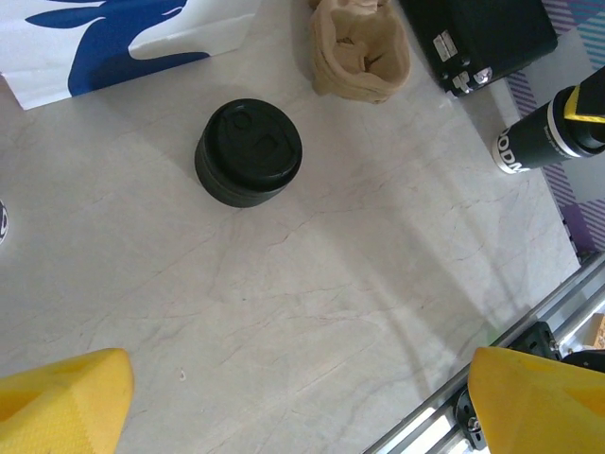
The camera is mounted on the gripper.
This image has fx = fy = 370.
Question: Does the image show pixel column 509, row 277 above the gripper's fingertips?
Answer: Yes.

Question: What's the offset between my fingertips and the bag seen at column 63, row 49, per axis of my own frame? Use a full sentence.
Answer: The gripper-frame move from the fingertips to the bag seen at column 63, row 49 is 6.4 in to the left, 2.8 in up and 8.5 in forward.

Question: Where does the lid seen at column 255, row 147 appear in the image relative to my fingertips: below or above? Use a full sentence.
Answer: In the image, the lid seen at column 255, row 147 is above the fingertips.

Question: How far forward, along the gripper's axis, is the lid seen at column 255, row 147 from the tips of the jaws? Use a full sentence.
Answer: Along the gripper's pointing direction, the lid seen at column 255, row 147 lies ahead of the fingertips by 9.5 in.

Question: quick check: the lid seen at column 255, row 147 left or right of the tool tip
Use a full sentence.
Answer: To reach the lid seen at column 255, row 147, the hand has to go left.

